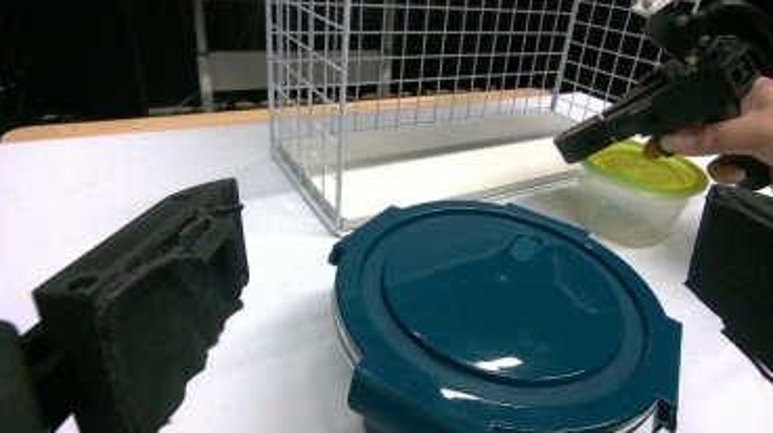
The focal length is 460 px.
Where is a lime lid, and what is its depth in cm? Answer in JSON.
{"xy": [642, 174], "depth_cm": 37.3}
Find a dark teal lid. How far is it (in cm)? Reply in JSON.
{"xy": [495, 312], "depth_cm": 18.8}
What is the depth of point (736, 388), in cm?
25.5
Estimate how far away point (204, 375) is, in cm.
22.3
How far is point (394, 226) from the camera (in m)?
0.239
